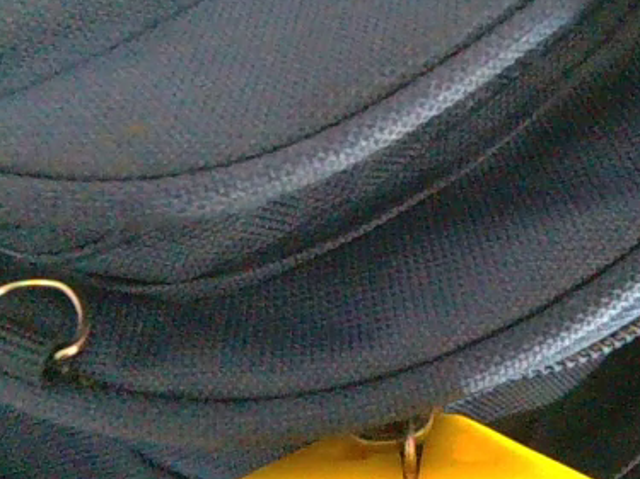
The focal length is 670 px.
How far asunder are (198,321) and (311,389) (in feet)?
0.058

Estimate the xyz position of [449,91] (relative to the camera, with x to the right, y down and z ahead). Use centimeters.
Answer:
(1.5, -1.7, 7.4)

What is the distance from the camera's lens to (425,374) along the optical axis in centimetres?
7.4

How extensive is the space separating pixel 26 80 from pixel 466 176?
0.058m

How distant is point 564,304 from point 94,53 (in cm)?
6.6

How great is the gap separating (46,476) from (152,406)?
2.15 inches

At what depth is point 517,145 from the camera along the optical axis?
0.086m

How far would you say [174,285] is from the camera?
0.087 metres

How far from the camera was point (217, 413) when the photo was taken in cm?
8.0

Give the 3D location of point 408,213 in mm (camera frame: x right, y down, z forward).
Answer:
(12, -3, 86)

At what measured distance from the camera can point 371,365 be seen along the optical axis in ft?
0.252

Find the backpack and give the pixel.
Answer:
(357, 55)

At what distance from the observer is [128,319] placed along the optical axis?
8.8 cm

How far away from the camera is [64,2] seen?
0.088 metres

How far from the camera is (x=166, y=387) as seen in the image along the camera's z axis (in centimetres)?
8.2
